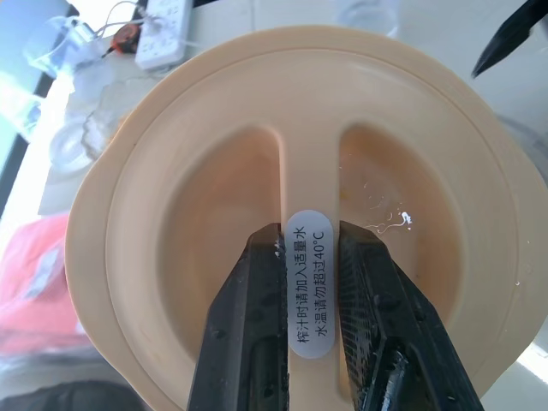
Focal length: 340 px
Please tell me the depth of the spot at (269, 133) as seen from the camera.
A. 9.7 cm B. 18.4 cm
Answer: A
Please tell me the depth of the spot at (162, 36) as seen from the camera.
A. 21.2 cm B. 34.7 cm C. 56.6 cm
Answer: C
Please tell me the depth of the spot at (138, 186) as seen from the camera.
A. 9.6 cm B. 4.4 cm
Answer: A
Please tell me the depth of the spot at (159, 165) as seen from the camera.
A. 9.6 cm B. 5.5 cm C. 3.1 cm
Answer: A
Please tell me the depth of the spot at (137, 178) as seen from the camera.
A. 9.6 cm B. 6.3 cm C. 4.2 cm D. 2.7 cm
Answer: A
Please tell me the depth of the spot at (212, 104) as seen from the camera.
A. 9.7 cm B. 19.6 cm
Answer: A
